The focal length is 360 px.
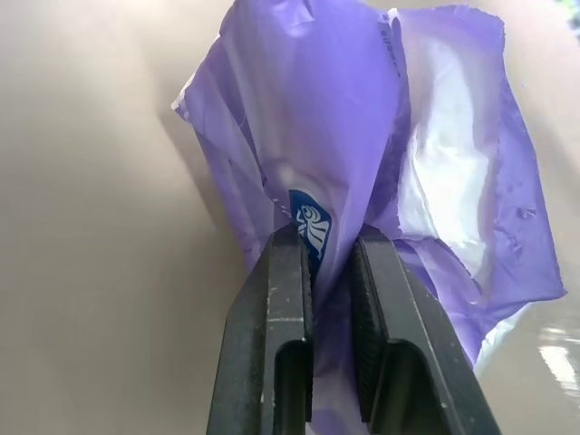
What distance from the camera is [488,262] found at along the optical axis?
0.376 ft

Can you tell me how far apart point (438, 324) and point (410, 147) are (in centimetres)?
5.2

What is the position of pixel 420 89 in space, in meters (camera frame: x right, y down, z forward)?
(0.037, -0.037, 0.101)

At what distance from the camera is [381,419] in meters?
0.066

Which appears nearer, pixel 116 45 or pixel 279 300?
pixel 279 300

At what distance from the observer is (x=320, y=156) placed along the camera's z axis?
7.7cm

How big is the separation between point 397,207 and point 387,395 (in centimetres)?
4.8

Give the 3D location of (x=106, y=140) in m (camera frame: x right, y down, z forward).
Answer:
(-0.054, -0.023, 0.105)

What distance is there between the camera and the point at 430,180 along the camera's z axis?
4.04 inches

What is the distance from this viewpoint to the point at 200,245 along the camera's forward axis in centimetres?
10.7

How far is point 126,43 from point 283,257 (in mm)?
95

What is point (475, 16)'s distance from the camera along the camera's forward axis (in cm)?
11.6

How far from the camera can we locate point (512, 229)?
120mm

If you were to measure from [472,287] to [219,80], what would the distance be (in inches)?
3.84

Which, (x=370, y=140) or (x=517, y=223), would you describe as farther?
(x=517, y=223)

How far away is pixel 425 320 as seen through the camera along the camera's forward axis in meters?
0.062

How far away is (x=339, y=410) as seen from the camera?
0.248 ft

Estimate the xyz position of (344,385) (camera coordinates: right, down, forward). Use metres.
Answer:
(0.012, 0.035, 0.075)

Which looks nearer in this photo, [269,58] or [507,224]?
[269,58]

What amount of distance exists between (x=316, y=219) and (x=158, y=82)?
7.5 cm

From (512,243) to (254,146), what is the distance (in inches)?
3.63
